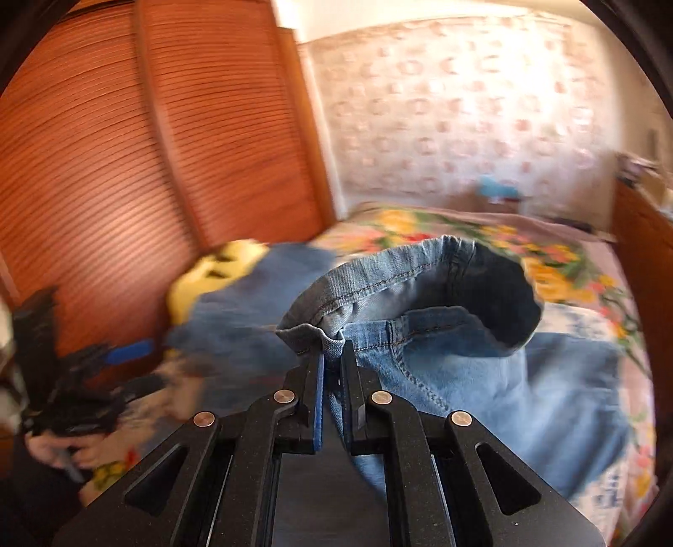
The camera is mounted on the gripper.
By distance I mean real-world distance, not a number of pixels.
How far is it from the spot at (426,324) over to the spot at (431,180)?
199.2 cm
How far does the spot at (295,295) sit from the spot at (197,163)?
70.8 cm
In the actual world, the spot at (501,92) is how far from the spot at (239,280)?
196.2 cm
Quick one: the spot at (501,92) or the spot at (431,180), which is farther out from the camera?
The spot at (431,180)
